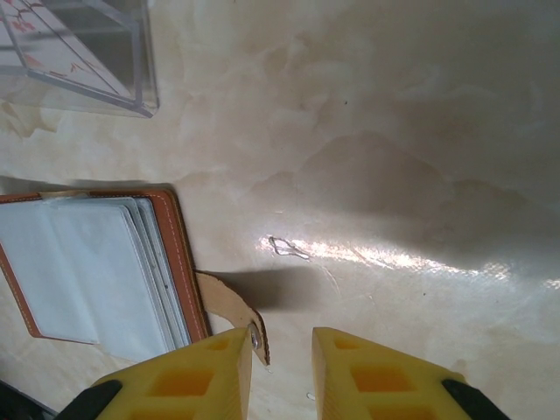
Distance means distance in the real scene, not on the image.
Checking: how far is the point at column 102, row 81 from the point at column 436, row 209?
Approximately 14.4 cm
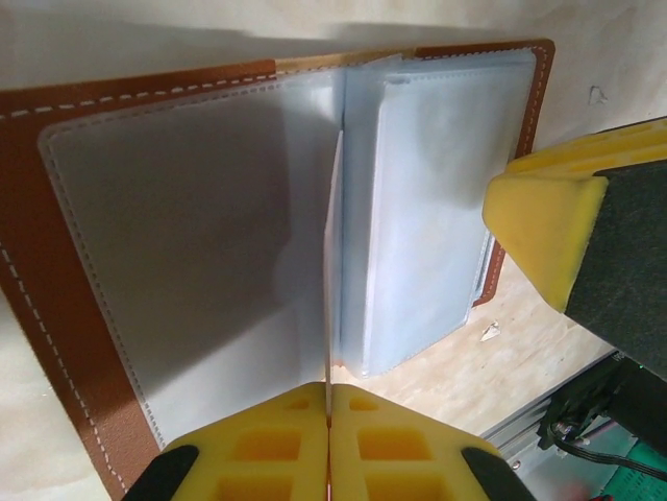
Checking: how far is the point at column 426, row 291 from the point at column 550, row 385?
Approximately 23.5 cm
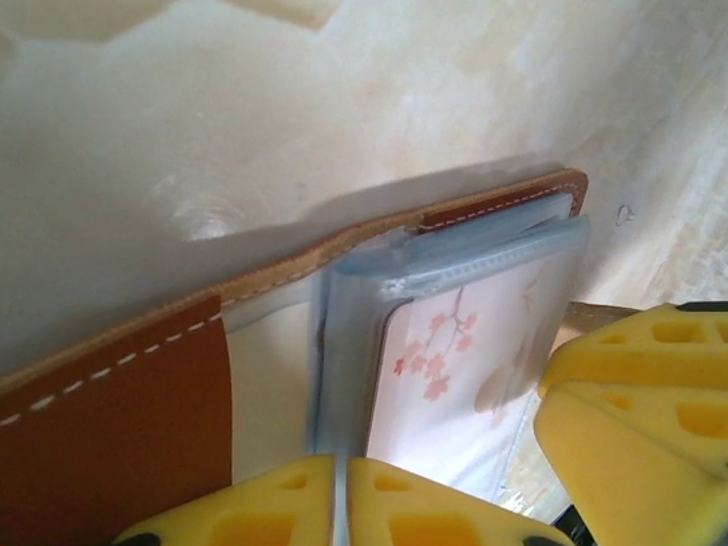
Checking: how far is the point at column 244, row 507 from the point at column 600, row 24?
Approximately 11.3 cm
